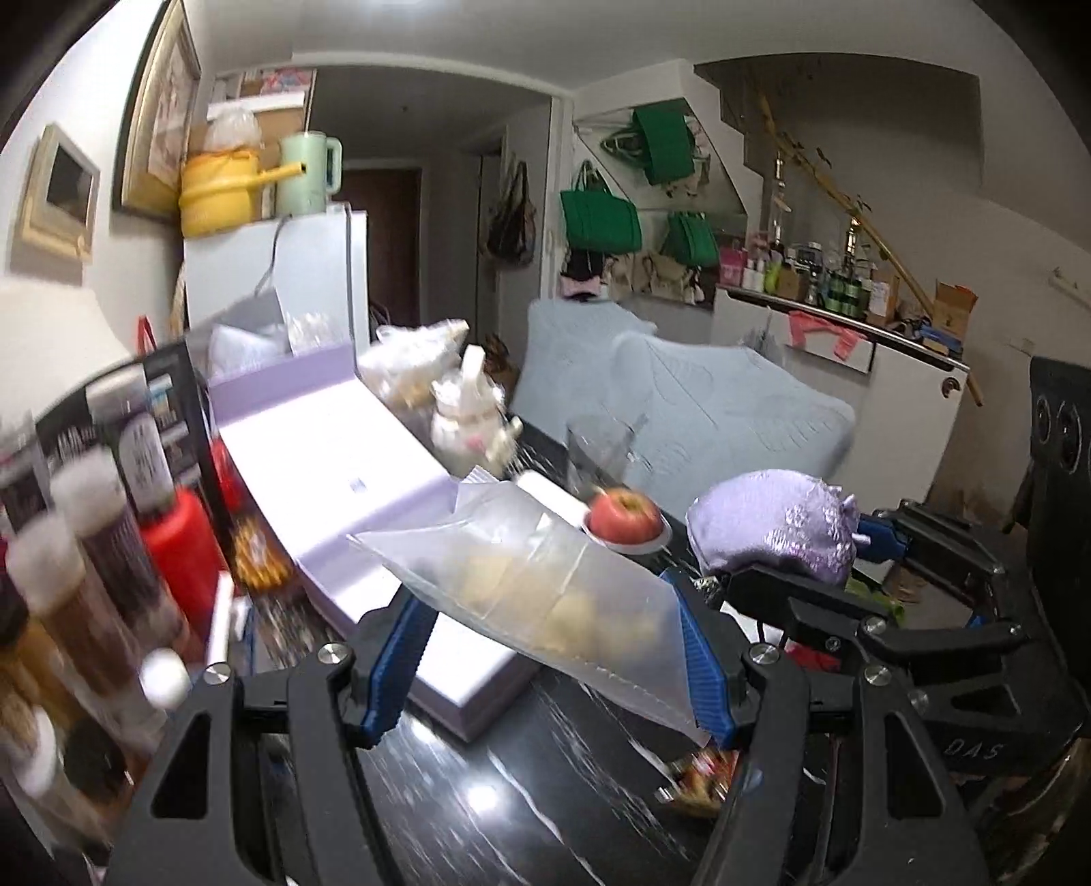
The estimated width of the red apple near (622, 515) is 8 centimetres.
